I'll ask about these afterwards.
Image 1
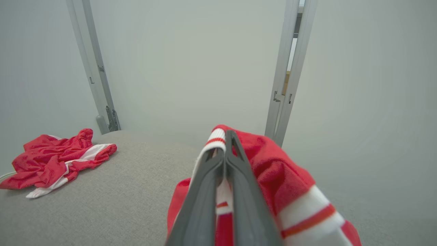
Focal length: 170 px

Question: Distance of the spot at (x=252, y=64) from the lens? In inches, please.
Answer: 23.3 inches.

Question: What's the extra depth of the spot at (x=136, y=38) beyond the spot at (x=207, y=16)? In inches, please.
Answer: 7.2 inches.

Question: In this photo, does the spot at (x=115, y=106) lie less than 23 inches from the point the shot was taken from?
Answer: No.

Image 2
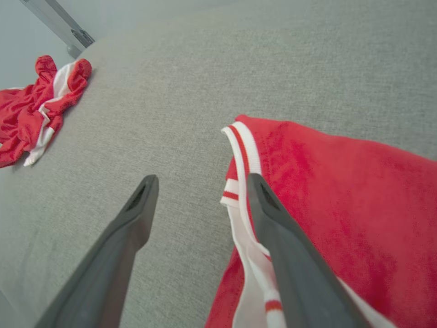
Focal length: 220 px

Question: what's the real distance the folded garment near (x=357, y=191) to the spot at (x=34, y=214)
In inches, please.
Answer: 14.0 inches.

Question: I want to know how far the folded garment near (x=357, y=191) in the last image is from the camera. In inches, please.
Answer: 4.9 inches.

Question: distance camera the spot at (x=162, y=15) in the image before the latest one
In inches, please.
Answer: 26.6 inches.

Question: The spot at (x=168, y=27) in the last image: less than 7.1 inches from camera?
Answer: No.

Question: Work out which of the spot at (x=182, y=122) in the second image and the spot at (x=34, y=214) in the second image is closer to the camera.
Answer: The spot at (x=182, y=122) in the second image.

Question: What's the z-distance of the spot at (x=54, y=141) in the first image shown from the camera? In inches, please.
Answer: 17.4 inches.

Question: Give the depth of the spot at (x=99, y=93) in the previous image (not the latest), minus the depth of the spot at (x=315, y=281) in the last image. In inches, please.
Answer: 35.0 inches.

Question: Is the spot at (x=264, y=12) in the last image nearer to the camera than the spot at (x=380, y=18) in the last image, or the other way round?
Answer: The spot at (x=380, y=18) in the last image.

